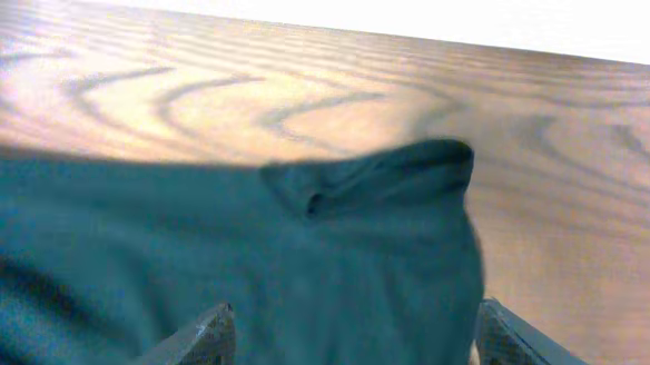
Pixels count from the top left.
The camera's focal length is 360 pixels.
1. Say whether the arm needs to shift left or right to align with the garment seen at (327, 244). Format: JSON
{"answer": "left"}
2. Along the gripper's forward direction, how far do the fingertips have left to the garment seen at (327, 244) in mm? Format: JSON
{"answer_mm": 182}
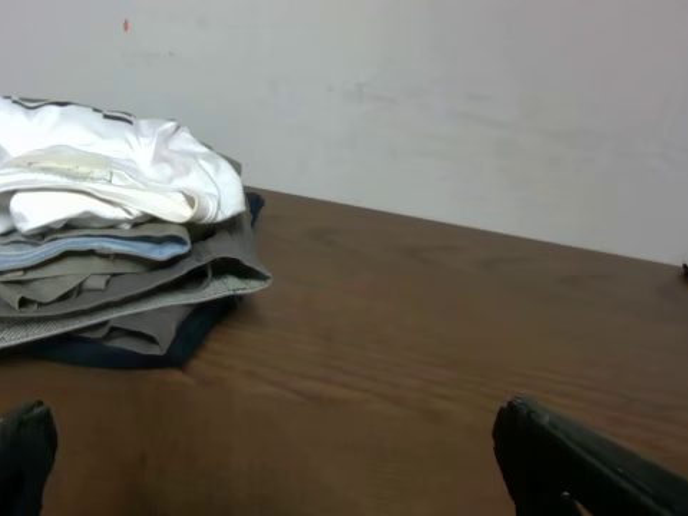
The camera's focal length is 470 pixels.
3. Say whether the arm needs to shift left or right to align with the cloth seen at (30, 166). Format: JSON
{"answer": "left"}
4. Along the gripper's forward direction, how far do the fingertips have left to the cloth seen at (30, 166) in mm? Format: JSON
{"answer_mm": 229}
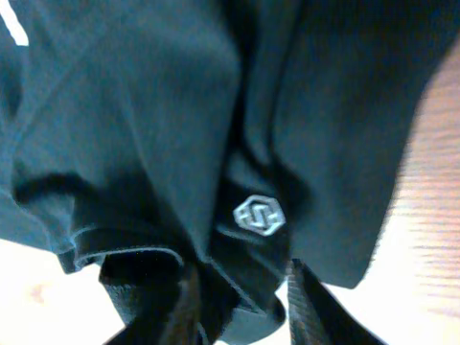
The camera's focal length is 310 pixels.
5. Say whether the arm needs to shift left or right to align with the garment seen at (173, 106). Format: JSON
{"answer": "left"}
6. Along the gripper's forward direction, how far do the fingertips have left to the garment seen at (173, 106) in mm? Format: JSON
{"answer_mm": 70}
